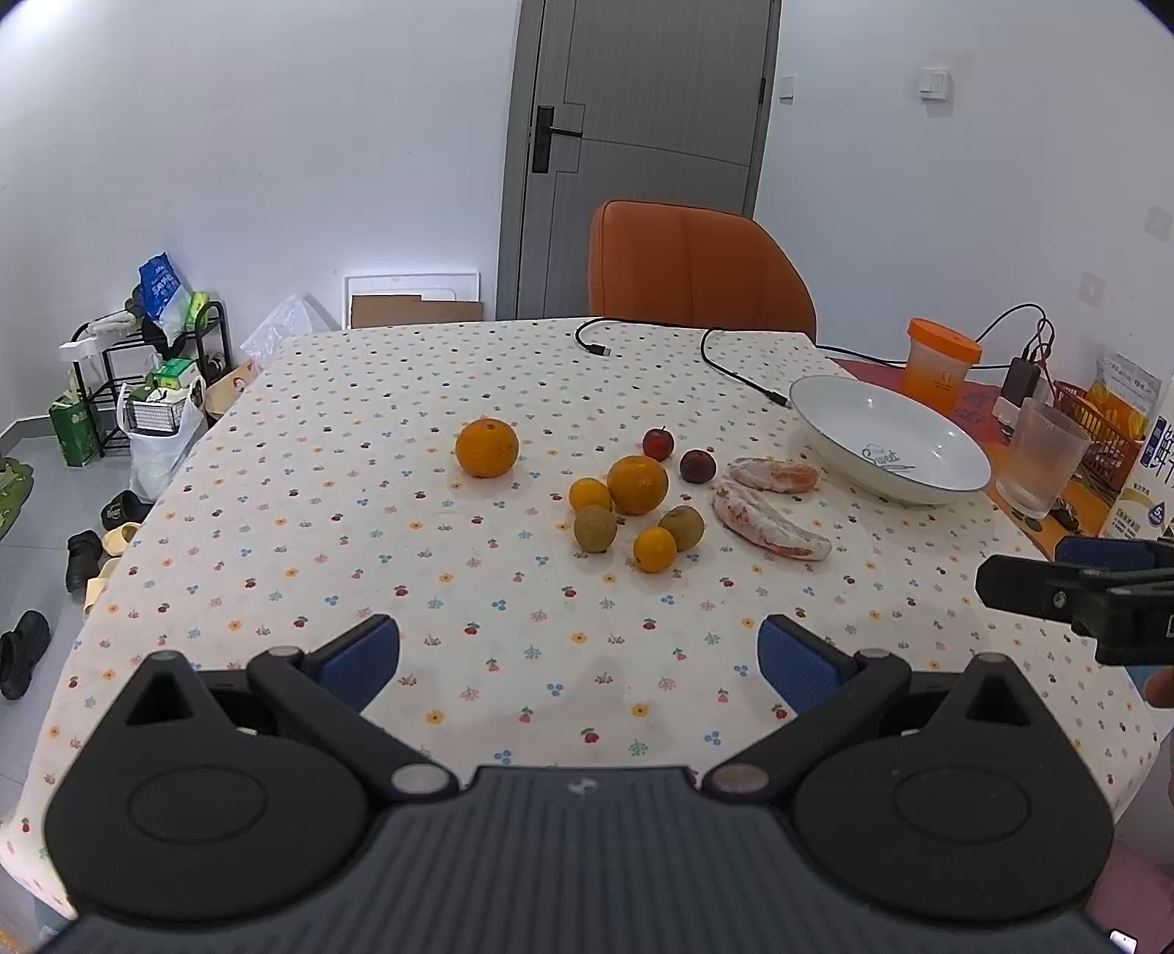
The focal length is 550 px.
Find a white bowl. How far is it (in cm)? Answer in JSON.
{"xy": [886, 442], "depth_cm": 48.0}
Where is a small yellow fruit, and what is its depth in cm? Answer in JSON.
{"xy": [654, 551], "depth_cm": 30.0}
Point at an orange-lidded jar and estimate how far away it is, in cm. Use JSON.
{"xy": [943, 356], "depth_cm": 53.1}
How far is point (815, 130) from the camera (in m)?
1.311
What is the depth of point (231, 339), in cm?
163.6
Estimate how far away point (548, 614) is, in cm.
27.5
